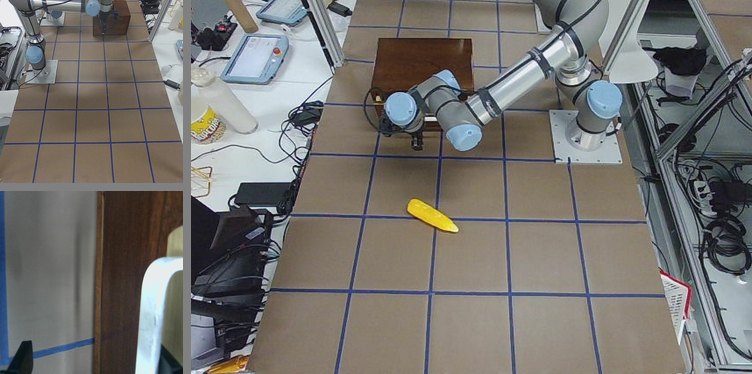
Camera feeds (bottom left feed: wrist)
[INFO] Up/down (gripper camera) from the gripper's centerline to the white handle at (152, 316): Up.
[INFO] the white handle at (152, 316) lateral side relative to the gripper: Right.
